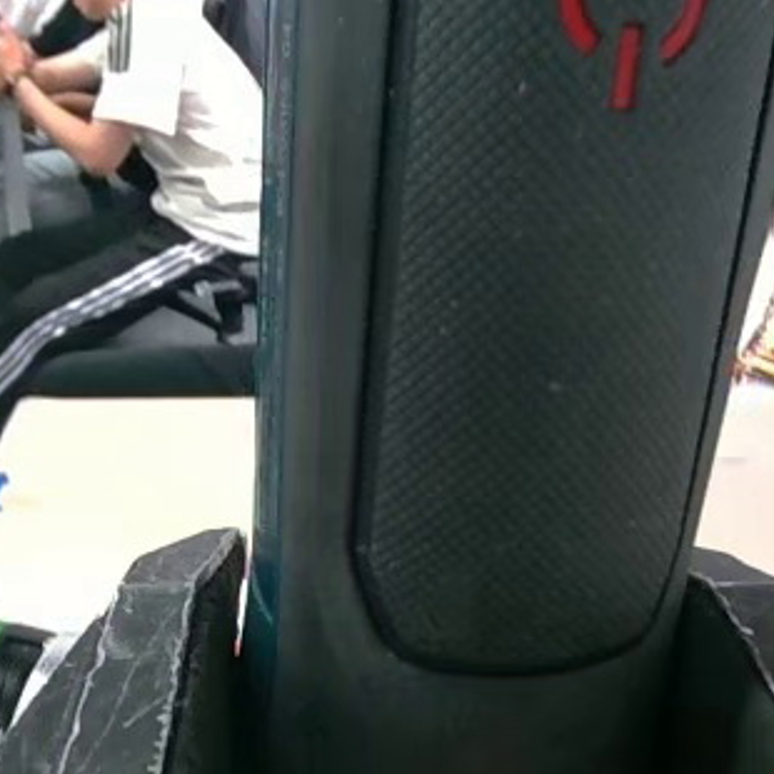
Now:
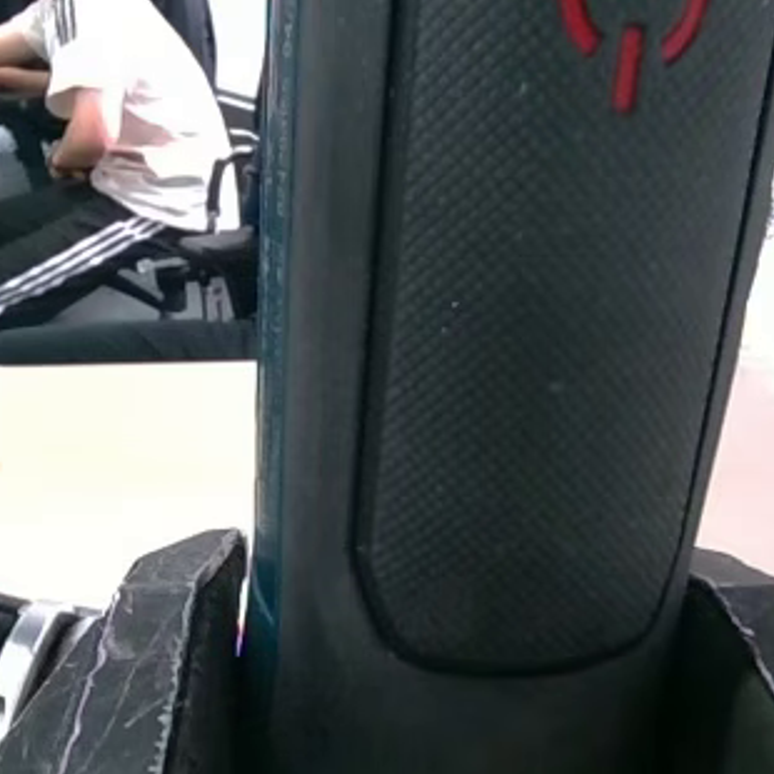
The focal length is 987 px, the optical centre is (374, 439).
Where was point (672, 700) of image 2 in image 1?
on the gripper
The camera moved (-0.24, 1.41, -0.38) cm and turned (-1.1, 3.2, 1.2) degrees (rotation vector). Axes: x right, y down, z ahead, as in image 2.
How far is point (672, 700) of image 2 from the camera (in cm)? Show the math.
Match in image 1: it moves with the camera, so can't triangulate
Estimated depth ≈ 8.0 cm
